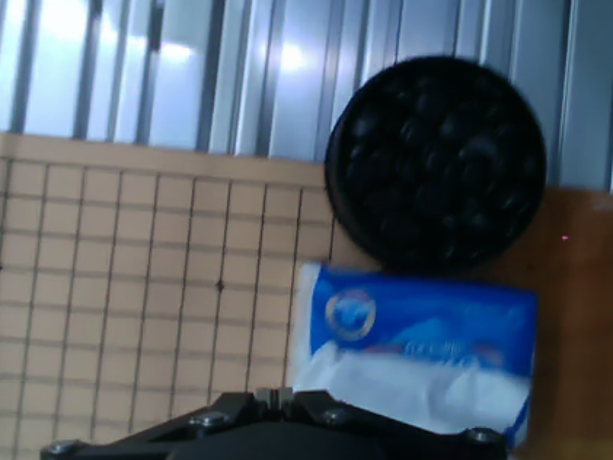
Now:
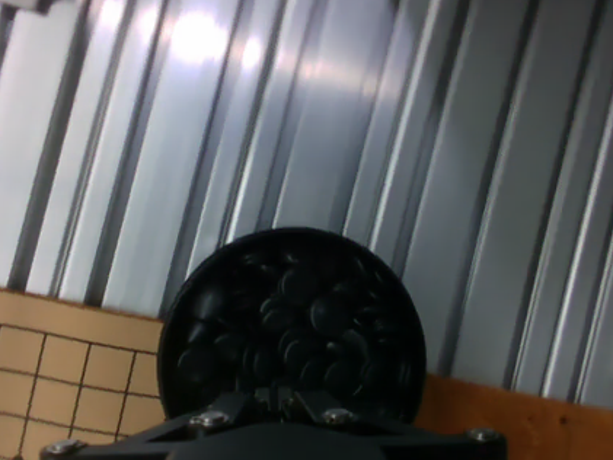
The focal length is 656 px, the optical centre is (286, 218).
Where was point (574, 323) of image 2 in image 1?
out of view
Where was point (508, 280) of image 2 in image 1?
[597, 99]
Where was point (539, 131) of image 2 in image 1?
out of view
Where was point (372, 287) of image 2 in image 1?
[491, 100]
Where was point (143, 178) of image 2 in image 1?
[287, 51]
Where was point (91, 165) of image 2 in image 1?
[245, 46]
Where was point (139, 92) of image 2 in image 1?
out of view
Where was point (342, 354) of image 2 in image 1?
[474, 157]
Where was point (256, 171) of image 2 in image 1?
[377, 34]
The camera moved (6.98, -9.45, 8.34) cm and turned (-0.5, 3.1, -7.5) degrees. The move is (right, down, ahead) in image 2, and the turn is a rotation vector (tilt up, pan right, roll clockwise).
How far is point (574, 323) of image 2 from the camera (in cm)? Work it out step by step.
Same point in image 1: out of view, so can't triangulate
Depth ≈ 38.7 cm
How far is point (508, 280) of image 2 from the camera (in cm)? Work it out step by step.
Same point in image 1: (597, 99)
Lens distortion: small
Corrected for the turn = (597, 99) rotated by (0.5, -3.1, 7.5) degrees = (568, 134)
Disparity in y = 134 - 280 = -146 px
Pixels from centre = 134 - 218 = -84 px
Depth = (focal length · move down - pixels from centre · move ahead) / disparity = (656 · (-9.45) - (-84) · 8.34) / (-146) = (-6199.2 - (-700.56)) / (-146) = -5498.64 / (-146) = 37.7 cm
